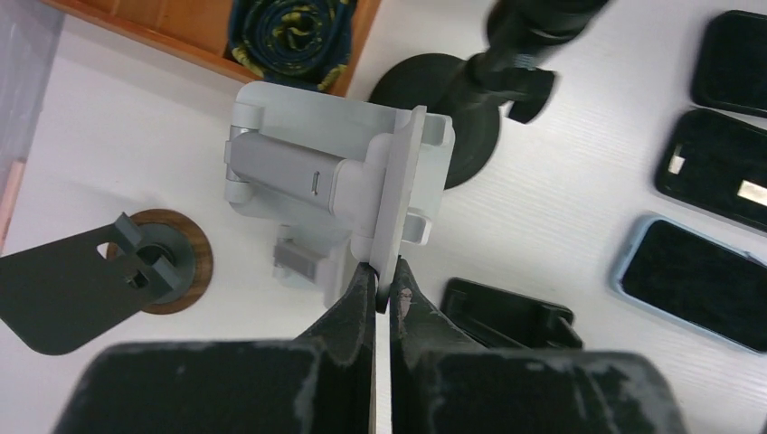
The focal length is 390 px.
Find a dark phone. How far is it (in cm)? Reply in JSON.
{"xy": [712, 167], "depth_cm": 32.0}
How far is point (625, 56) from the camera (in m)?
0.32
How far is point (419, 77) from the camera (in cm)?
31.4
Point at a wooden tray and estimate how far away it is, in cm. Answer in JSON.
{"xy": [179, 26], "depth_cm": 32.2}
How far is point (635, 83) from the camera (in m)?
0.33
